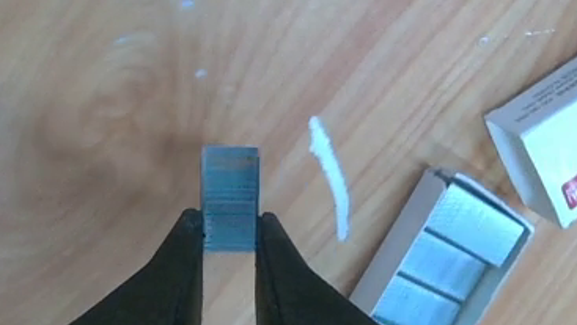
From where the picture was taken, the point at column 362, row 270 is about 18.4cm away.
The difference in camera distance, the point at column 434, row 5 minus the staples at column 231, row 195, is 2.3cm.
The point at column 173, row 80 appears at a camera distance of 15.5cm.
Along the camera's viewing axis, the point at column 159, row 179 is 16.0cm out.
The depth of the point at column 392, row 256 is 17.5cm.
